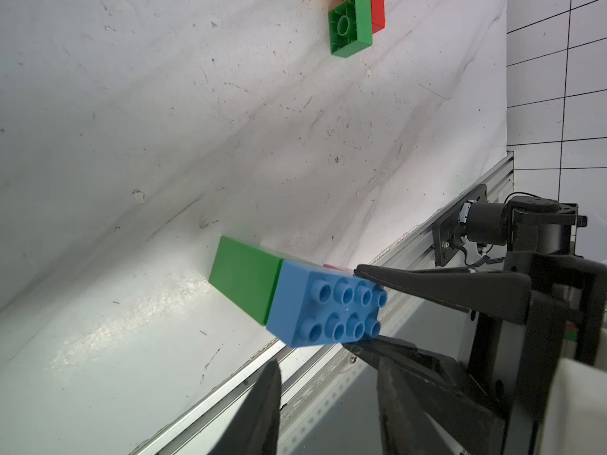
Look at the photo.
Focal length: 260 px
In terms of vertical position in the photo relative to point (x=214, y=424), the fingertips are further up.
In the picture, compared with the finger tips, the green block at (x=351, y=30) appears higher.
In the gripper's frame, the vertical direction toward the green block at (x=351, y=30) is up.
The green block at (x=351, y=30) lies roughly 235 millimetres from the fingertips.
